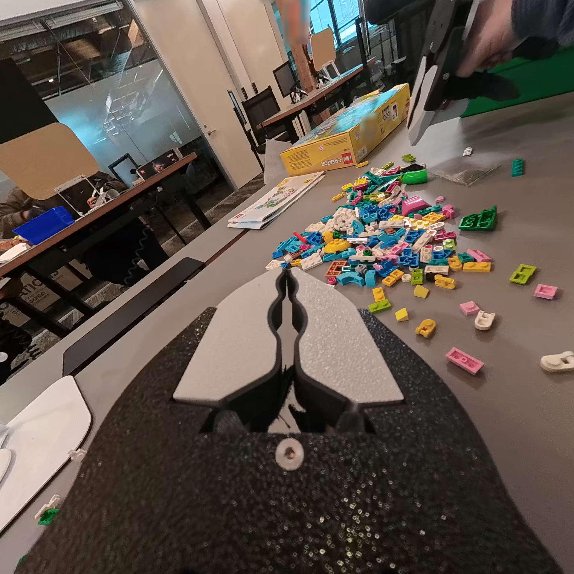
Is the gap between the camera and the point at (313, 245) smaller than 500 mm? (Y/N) Y
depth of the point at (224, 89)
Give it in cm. The depth is 367.7 cm.
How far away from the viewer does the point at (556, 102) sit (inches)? Close to 12.6 in.
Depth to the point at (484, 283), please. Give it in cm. About 17.4 cm.
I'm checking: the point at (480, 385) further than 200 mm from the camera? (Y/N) N
